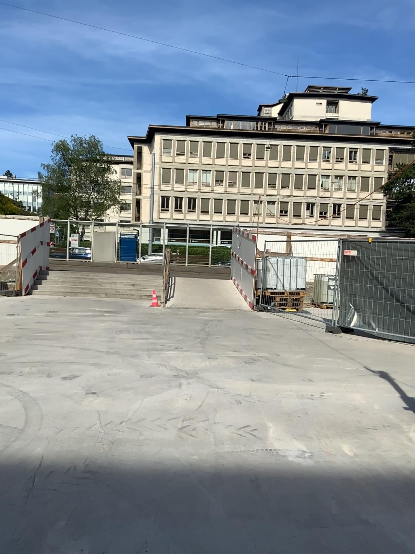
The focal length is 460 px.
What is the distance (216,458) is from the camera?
3580mm

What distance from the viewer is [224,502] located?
3.00 metres

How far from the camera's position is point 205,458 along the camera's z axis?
3570 mm

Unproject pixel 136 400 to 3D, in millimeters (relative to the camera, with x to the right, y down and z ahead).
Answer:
(-734, 1346, 4797)

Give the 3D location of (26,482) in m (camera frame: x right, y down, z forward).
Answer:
(-1.20, 1.41, 3.07)

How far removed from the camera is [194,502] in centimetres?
298

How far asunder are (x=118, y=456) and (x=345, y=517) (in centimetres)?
167

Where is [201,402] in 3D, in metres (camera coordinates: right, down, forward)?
(-0.06, 1.37, 4.81)

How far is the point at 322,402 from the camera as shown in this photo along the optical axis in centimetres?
500

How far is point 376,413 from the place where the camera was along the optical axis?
4.75 m

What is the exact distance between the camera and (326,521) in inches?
111

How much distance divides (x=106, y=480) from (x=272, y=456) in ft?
4.31

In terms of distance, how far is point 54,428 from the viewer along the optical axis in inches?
157

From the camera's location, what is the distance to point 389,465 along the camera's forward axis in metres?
3.59
